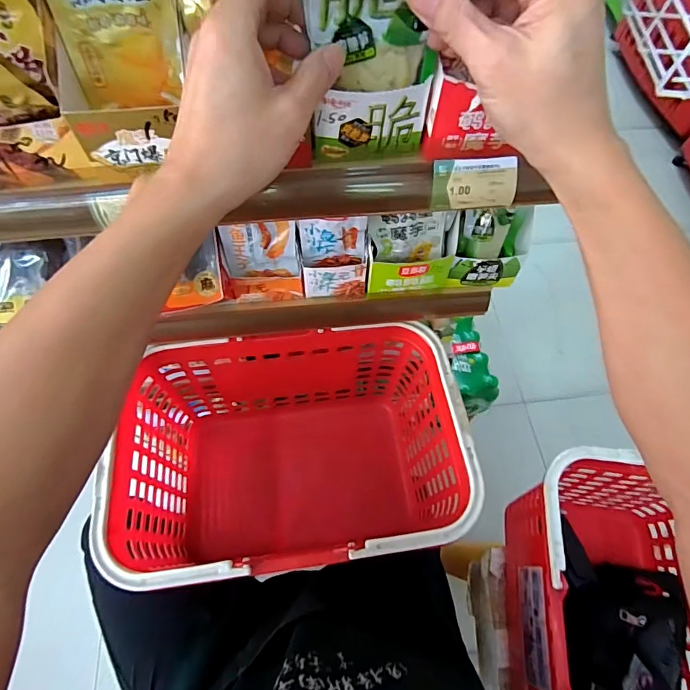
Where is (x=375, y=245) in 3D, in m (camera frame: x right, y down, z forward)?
(0.034, -0.111, 0.475)

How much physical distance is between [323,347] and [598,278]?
41.0cm

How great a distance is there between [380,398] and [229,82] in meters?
0.62

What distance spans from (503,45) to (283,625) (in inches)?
21.25

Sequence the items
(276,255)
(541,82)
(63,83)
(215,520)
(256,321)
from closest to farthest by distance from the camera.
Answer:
(541,82) → (63,83) → (276,255) → (256,321) → (215,520)

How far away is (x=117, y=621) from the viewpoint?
0.57m

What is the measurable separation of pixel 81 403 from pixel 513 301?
132.4 centimetres

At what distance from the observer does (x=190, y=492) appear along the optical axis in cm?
71.5

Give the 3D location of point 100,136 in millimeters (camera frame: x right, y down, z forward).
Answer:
(-174, -148, 301)

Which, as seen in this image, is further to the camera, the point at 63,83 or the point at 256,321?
the point at 256,321

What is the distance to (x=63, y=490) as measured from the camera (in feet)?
0.76

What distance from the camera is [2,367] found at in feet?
0.67

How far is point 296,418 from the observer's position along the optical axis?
769 mm

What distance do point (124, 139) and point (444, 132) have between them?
0.24 meters

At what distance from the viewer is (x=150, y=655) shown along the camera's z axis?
531mm

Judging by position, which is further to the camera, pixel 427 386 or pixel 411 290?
pixel 427 386

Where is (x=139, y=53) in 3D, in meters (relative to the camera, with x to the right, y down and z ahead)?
(-0.152, -0.216, 0.316)

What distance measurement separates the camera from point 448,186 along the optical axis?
1.165 feet

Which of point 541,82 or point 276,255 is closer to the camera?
point 541,82

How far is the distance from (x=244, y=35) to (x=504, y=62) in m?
0.14

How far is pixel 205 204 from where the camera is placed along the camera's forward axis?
0.766ft

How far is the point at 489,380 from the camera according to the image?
0.99m

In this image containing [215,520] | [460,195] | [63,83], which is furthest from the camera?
[215,520]
